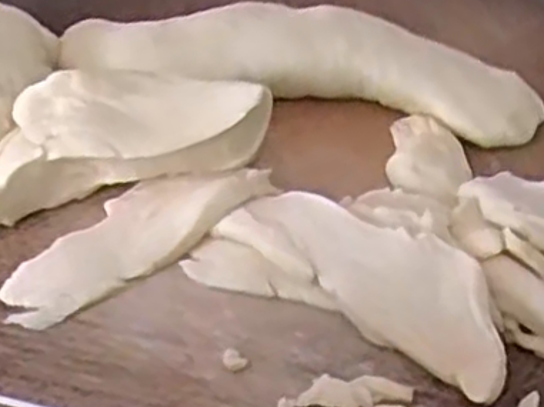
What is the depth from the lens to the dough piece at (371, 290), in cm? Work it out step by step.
Edge pixels: (193, 250), (503, 386)
Actual span across the line of sight ≈ 11.0 cm
Span in the image = sqrt((503 - 193)^2 + (386 - 250)^2) = 339 px
Focal length ≈ 910 px
Depth = focal length * actual span / span in the image = 910 * 11.0 / 339 = 29.5 cm
